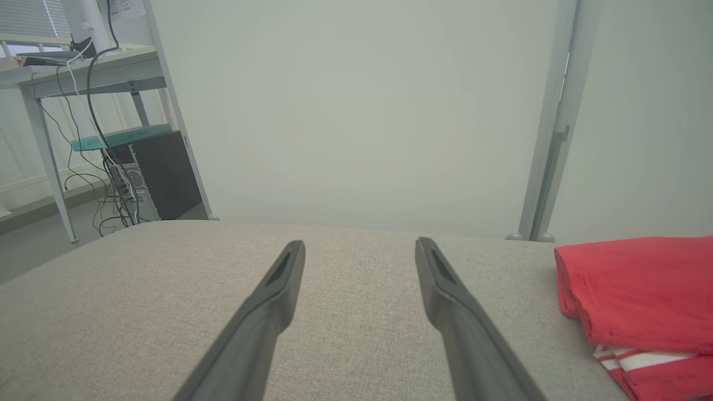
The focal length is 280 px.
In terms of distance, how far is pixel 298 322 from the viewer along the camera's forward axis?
0.917ft

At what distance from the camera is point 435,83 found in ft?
1.976

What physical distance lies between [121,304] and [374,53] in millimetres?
645

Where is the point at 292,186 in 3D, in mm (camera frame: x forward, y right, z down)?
(815, -191, -111)

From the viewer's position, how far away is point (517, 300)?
0.293 metres

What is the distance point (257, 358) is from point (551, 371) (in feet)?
0.825

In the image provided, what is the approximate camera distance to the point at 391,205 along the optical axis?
2.476ft

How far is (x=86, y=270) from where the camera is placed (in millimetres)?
410

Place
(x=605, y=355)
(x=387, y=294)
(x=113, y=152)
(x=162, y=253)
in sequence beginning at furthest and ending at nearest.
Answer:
(x=113, y=152), (x=162, y=253), (x=387, y=294), (x=605, y=355)

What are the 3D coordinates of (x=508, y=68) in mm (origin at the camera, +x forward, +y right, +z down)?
(556, 312, -321)

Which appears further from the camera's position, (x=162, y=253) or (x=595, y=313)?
(x=162, y=253)

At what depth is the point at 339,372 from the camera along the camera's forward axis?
22.9 centimetres

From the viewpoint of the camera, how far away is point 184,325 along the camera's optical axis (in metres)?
0.288

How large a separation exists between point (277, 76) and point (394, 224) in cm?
49.2

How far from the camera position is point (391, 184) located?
0.730 m

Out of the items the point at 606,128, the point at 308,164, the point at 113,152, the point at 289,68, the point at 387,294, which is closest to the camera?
the point at 387,294

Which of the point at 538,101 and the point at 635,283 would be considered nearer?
the point at 635,283

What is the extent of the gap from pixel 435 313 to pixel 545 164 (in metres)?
0.691

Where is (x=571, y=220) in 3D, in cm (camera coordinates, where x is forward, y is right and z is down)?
(65.7, 52.2, -0.8)

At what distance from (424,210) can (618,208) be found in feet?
1.440

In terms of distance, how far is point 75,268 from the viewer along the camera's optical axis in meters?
0.422

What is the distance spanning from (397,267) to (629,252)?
245 millimetres

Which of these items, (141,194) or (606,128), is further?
(141,194)
